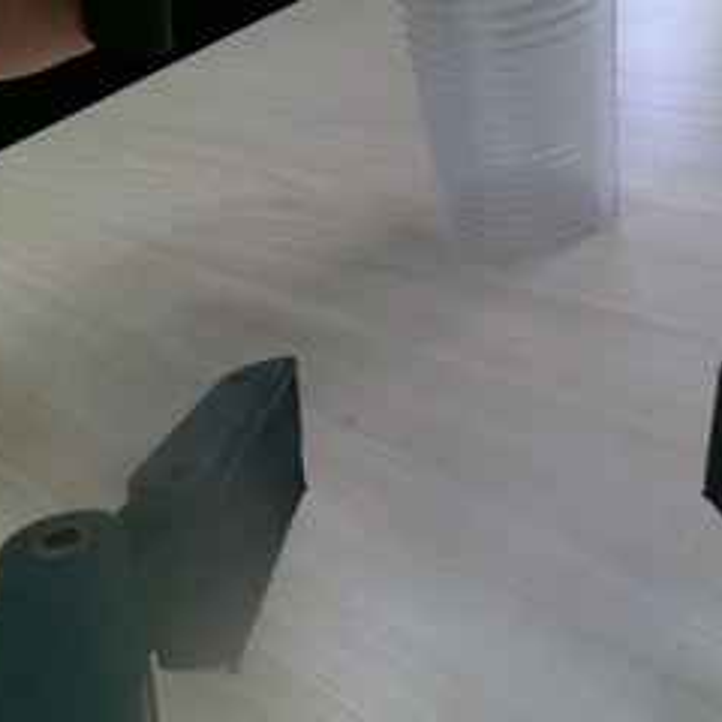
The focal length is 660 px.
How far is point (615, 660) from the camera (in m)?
0.132
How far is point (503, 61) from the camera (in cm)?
19.6
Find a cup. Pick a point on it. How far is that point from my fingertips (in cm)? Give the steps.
Where the fingertips would meet: pixel (498, 410), depth ≈ 11.2 cm
Cup: pixel (512, 55), depth ≈ 19.4 cm
Forward = object depth - fingertip depth = 19.4 - 11.2 = 8.2 cm
Right of the fingertips ≈ 1.1 cm
Down from the fingertips ≈ -10.0 cm
Total distance = sqrt(forward^2 + right^2 + down^2) = sqrt(8.2^2 + 1.1^2 + (-10.0)^2) = 13.0 cm
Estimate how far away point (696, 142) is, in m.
0.278
